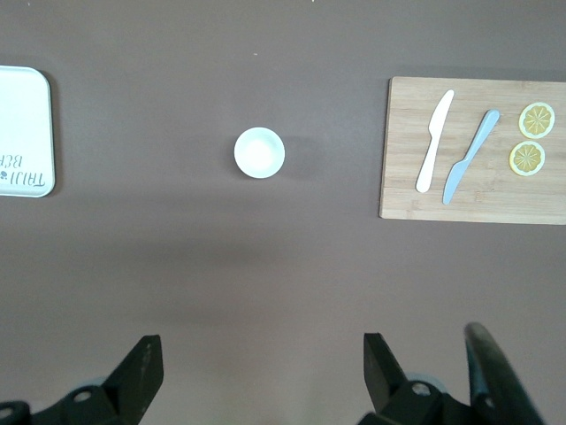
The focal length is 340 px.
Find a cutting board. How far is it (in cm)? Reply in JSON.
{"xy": [492, 195], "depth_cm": 58.9}
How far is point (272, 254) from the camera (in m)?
0.62
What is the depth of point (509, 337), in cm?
64.2
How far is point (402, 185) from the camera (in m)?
0.59
